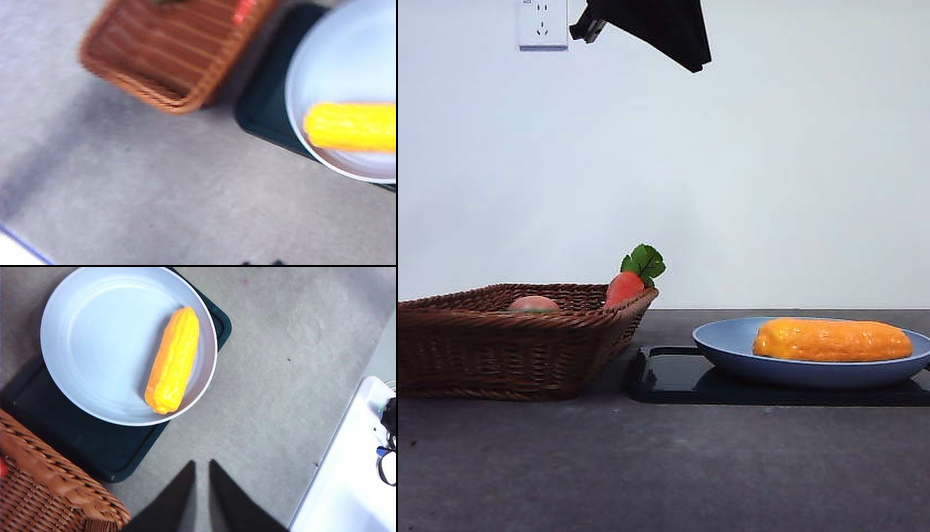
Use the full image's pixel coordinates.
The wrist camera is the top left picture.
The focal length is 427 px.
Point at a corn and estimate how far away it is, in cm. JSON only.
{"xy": [386, 127], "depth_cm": 36.4}
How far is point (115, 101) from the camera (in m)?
0.537
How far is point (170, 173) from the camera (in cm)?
47.2
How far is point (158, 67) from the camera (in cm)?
51.9
